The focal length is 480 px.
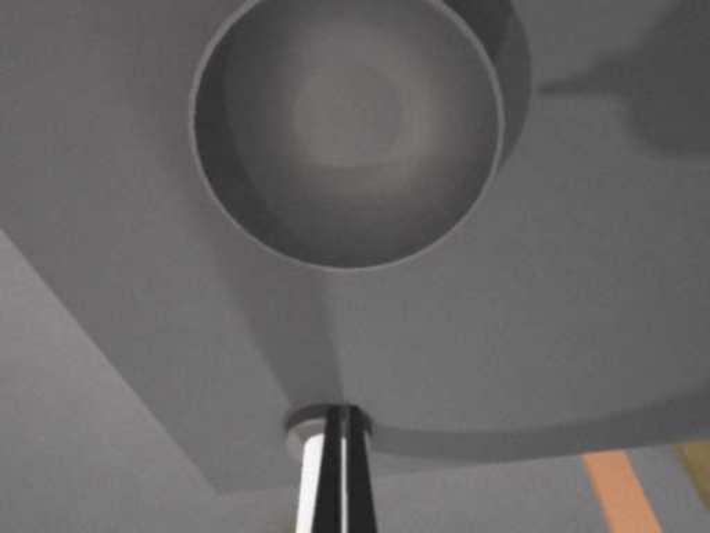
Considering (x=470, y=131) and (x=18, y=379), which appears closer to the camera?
(x=470, y=131)

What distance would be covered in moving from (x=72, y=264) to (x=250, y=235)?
173 millimetres

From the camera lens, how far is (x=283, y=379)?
449 millimetres

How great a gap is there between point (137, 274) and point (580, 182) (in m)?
0.331

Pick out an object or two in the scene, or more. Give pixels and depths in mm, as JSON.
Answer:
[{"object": "bowl", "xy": [345, 128], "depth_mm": 294}]

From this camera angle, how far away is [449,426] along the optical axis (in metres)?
0.493

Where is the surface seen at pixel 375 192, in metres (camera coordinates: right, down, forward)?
(0.013, -0.049, 0.316)

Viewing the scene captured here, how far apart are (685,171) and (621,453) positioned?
136.0cm

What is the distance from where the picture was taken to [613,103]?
11.32 inches

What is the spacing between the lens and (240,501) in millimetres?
2378

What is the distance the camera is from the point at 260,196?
11.83 inches

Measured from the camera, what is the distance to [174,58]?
0.274 meters

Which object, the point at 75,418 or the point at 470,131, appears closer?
the point at 470,131

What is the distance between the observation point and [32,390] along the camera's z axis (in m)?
1.848

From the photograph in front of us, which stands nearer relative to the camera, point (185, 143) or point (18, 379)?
point (185, 143)

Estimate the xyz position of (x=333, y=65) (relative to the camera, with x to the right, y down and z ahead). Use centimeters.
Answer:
(-1.2, -11.4, 27.2)

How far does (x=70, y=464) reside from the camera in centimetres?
217.5

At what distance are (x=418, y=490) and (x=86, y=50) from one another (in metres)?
2.398
